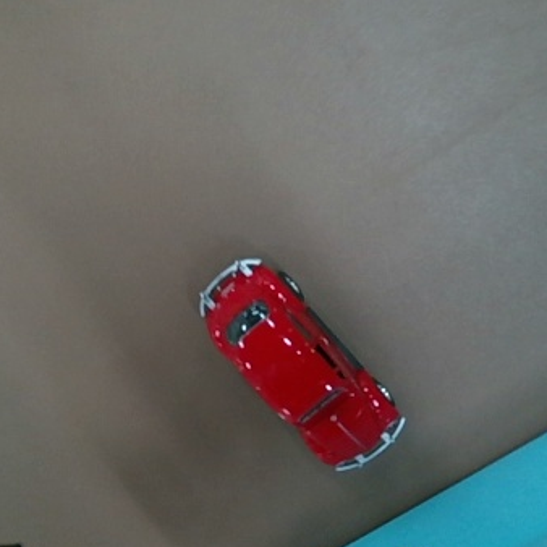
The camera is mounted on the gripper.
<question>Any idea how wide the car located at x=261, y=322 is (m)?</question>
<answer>0.05 m</answer>
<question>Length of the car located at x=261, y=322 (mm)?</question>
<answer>119 mm</answer>
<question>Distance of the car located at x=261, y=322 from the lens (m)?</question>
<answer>0.29 m</answer>
